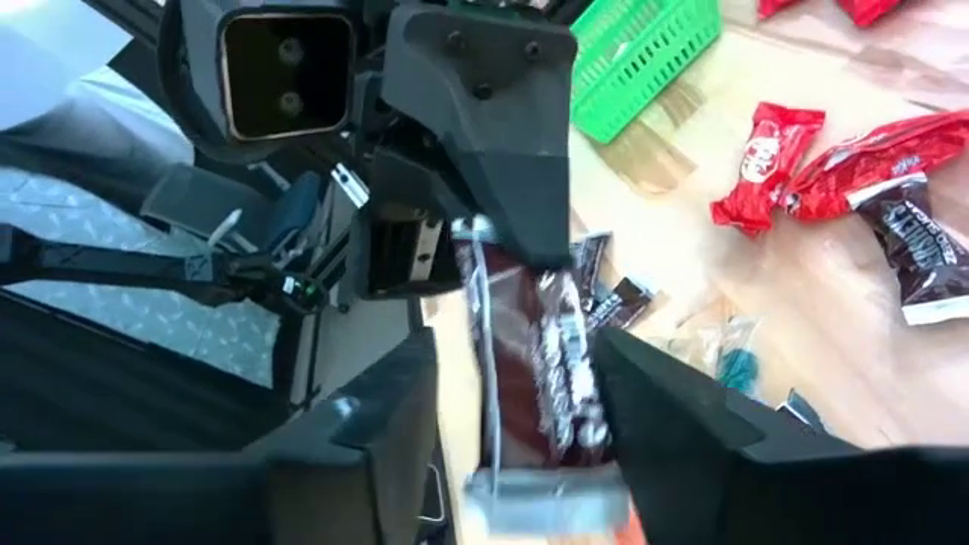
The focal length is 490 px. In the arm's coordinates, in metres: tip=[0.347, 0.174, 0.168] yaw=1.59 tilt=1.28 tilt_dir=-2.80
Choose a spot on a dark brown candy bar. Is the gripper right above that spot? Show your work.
Dark brown candy bar: pixel (927, 256)
Going straight down, the gripper lands at: (538, 357)
Error right in the picture ~ 0.085 m
Error up in the picture ~ 0.084 m
Picture right, in the arm's axes = (cos(yaw), sin(yaw)) = (cos(1.59), sin(1.59)) = (-0.019, 1.000)
Picture up, in the arm's axes = (-sin(yaw), cos(yaw)) = (-1.000, -0.019)
Move = error right * picture right + error up * picture up = 0.085 * (-0.019, 1.000) + 0.084 * (-1.000, -0.019) = (-0.086, 0.083) m
Goal = tip + move = (0.347, 0.174) + (-0.086, 0.083) = (0.261, 0.257) m
Length of the move = sqrt((-0.086)**2 + 0.083**2) = 0.120 m
Lined up (within 0.02 m)? 0.120 >= 0.02, so no
